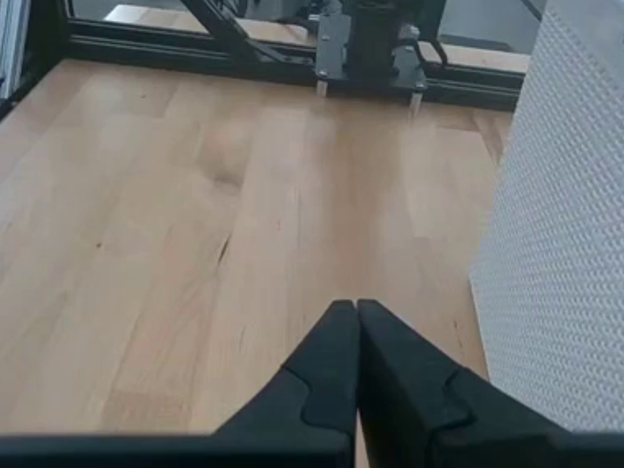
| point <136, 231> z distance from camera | 392mm. |
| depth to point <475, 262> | 384mm. |
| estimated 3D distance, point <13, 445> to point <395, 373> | 51mm. |
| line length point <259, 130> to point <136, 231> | 185mm. |
